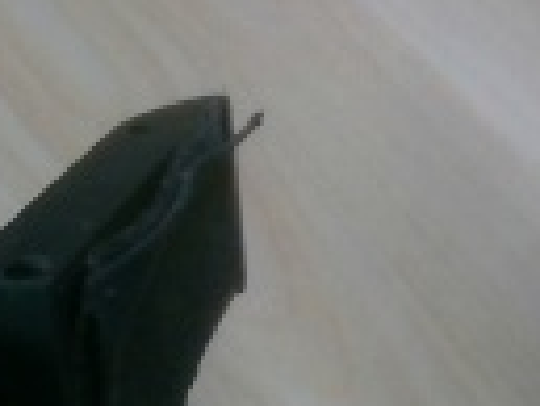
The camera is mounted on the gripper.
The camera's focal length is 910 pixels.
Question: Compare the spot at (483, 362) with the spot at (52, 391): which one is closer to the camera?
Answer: Going with the spot at (52, 391).

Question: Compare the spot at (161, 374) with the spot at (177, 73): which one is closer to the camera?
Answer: Going with the spot at (161, 374).

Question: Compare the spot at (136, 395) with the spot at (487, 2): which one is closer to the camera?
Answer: Going with the spot at (136, 395).

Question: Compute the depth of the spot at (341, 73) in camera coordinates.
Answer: 16.6 centimetres from the camera.

